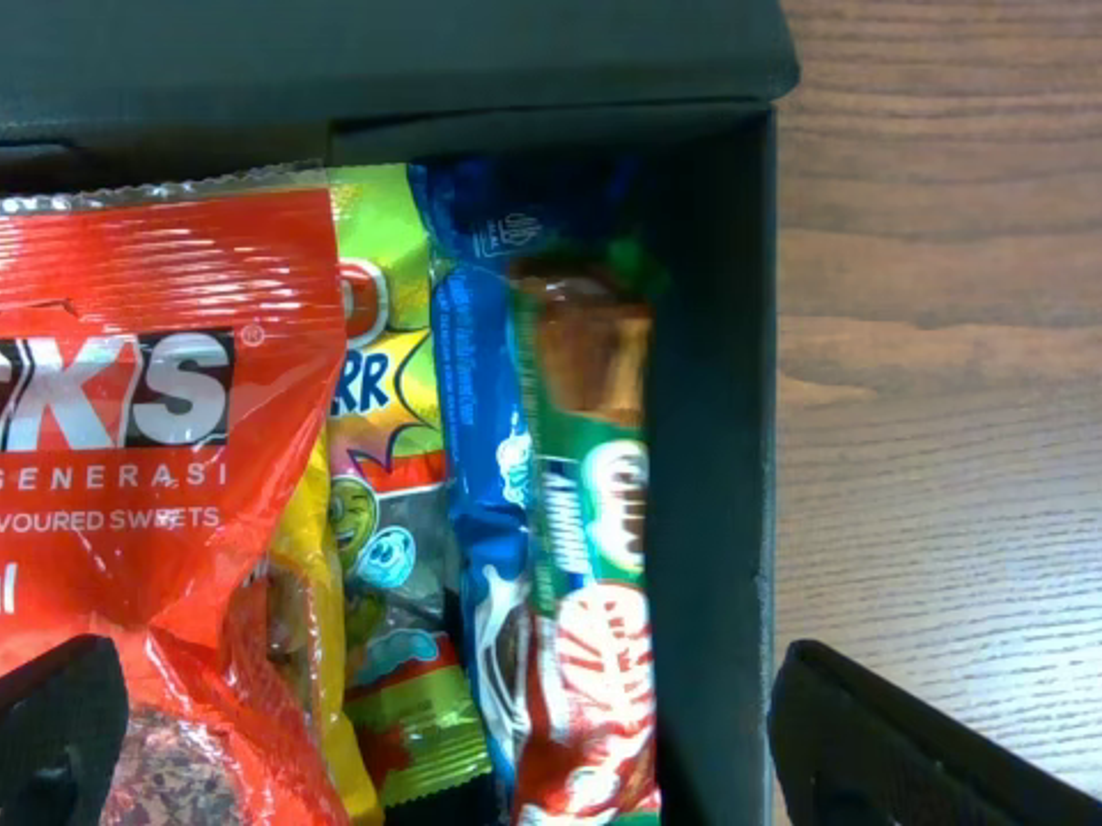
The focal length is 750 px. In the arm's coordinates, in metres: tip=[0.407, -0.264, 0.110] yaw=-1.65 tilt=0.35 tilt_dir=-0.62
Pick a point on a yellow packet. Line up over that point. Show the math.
Yellow packet: pixel (306, 597)
Going straight down, the gripper lands at: (370, 499)
Error right in the image ≈ -0.016 m
Error up in the image ≈ -0.016 m
Image right, in the arm's axes = (cos(yaw), sin(yaw)) = (cos(-1.65), sin(-1.65)) = (-0.079, -0.997)
Image up, in the arm's axes = (-sin(yaw), cos(yaw)) = (0.997, -0.079)
Move = error right × image right + error up × image up = -0.016 × (-0.079, -0.997) + (-0.016) × (0.997, -0.079) = (-0.015, 0.017) m
Goal = tip + move = (0.407, -0.264) + (-0.015, 0.017) = (0.392, -0.247) m
Length of the move = √((-0.015)² + 0.017²) = 0.023 m
Lined up already (within 0.02 m)? 0.023 ≥ 0.02, so no
